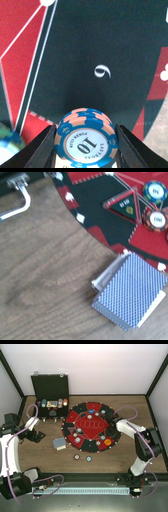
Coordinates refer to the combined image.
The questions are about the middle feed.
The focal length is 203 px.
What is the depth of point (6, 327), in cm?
27.9
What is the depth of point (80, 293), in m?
0.301
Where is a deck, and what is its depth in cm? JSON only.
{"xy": [131, 291], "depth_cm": 27.0}
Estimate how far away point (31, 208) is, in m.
0.319
